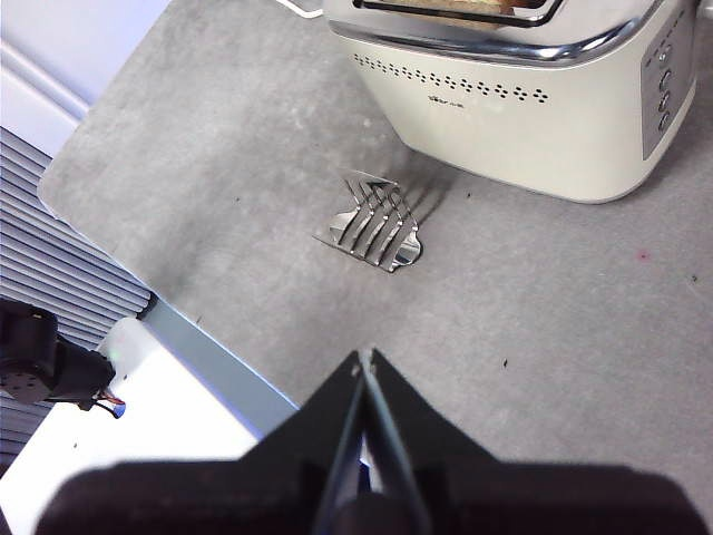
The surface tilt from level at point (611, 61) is 88°.
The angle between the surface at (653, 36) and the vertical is 1°.
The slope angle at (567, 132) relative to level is 90°.
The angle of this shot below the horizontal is 53°.
